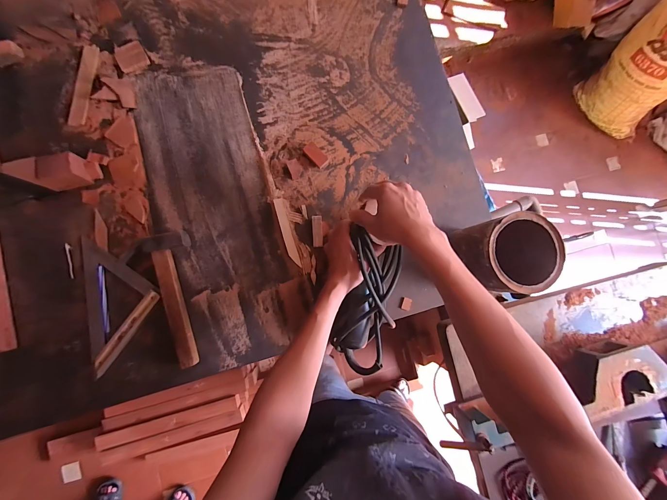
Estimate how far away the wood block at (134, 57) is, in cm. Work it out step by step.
Edge pixels: (125, 44), (139, 72)
Physical span ≈ 6.7 cm
Span in the image = sqrt((139 - 125)^2 + (72 - 44)^2) = 31 px
Focal length ≈ 280 px
Distance from the camera = focal length * physical span / span in the image = 280 * 6.7 / 31 = 60.5 cm
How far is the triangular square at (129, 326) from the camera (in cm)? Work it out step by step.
Edge pixels: (86, 237), (98, 379)
Physical span ≈ 26.2 cm
Span in the image = sqrt((98 - 86)^2 + (379 - 237)^2) = 143 px
Distance from the camera = focal length * physical span / span in the image = 280 * 26.2 / 143 = 51.3 cm
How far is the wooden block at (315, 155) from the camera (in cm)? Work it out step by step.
Edge pixels: (305, 145), (325, 165)
Physical span ≈ 5.9 cm
Span in the image = sqrt((325 - 305)^2 + (165 - 145)^2) = 28 px
Distance from the camera = focal length * physical span / span in the image = 280 * 5.9 / 28 = 59.0 cm
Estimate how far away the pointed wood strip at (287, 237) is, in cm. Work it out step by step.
Edge pixels: (277, 197), (297, 265)
Physical span ≈ 14.2 cm
Span in the image = sqrt((297 - 277)^2 + (265 - 197)^2) = 71 px
Distance from the camera = focal length * physical span / span in the image = 280 * 14.2 / 71 = 56.0 cm
